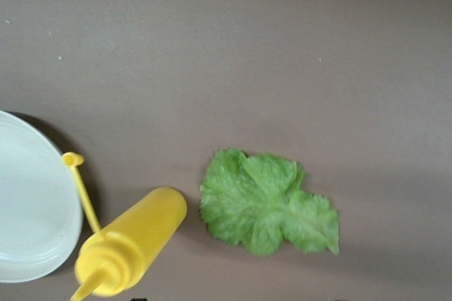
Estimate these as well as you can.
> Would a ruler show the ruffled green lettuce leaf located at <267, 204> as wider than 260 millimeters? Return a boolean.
False
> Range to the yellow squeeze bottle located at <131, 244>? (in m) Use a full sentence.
From where the picture was taken, the yellow squeeze bottle located at <131, 244> is about 0.228 meters away.
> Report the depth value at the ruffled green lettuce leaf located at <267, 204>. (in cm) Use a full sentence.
The camera is separated from the ruffled green lettuce leaf located at <267, 204> by 34.4 centimeters.
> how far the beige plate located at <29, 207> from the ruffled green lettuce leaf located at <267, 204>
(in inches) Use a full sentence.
Taking depth into account, the beige plate located at <29, 207> and the ruffled green lettuce leaf located at <267, 204> are 10.8 inches apart.
